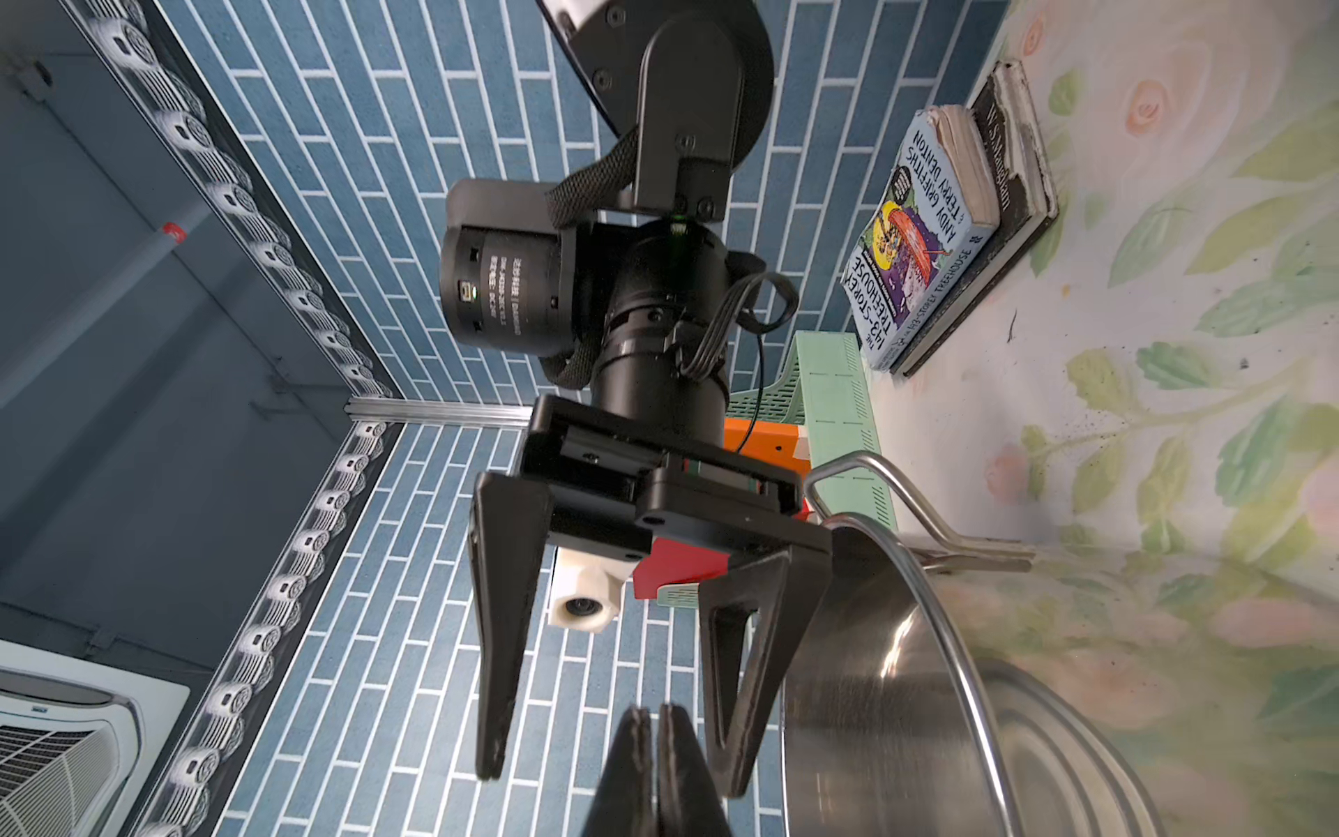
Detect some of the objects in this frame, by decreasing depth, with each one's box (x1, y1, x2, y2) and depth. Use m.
1. green plastic basket: [727, 332, 895, 529]; 0.644 m
2. black book: [890, 62, 1058, 376]; 0.364 m

